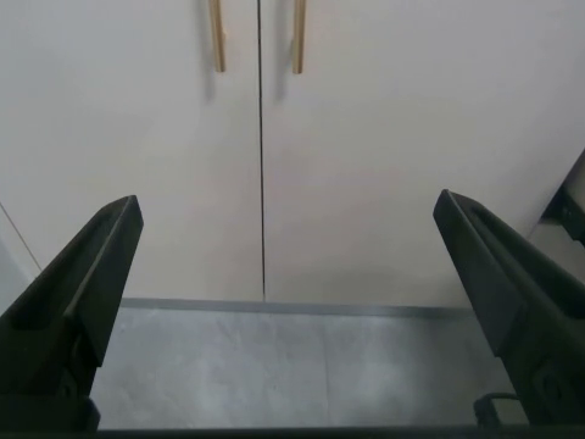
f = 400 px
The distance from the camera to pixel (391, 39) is 41 cm.
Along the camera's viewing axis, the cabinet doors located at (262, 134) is 48 cm out.
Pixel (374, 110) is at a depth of 46 cm.
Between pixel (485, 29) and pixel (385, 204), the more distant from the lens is pixel (385, 204).
